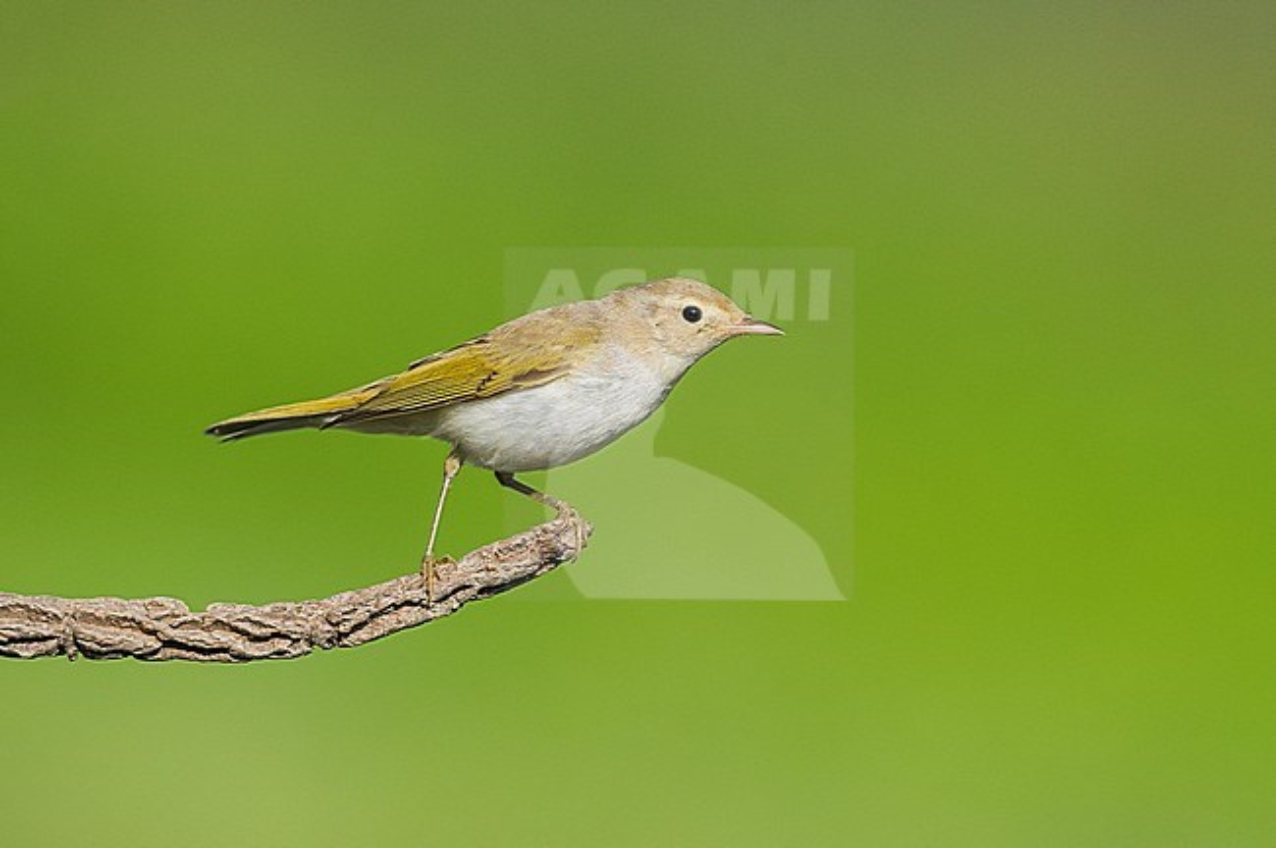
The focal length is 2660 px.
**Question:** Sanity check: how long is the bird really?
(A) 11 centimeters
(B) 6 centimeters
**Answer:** (A) 11 centimeters

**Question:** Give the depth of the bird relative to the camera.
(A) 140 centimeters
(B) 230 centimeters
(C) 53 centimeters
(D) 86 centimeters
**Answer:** (C) 53 centimeters

